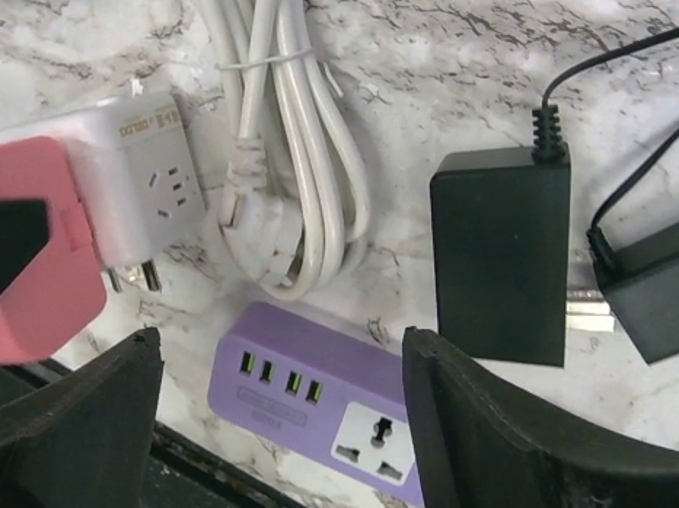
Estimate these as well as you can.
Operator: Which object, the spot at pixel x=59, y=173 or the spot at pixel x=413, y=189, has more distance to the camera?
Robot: The spot at pixel x=413, y=189.
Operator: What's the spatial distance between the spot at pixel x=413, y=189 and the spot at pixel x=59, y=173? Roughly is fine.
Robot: 128 mm.
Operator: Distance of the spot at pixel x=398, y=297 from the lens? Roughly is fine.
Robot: 245 mm.
